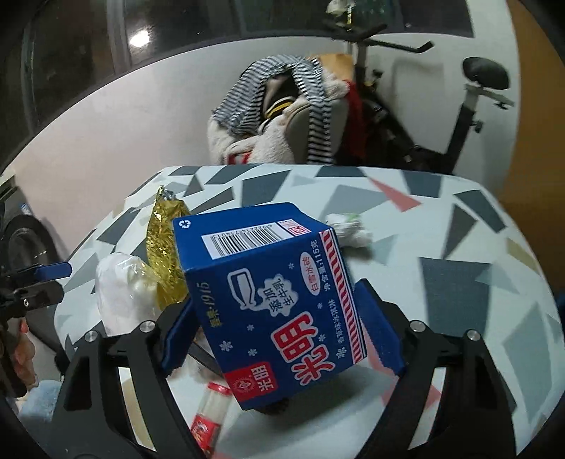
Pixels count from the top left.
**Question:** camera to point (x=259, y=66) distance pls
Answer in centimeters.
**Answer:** approximately 70.6 centimeters

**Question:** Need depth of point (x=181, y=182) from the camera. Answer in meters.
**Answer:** approximately 0.547 meters

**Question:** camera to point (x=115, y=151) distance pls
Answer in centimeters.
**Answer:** approximately 83.3 centimeters

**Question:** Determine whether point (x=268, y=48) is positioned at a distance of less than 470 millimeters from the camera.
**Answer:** no

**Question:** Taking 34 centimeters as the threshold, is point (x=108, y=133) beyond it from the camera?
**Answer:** yes

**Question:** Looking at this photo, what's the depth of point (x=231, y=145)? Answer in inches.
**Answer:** approximately 33.1 inches

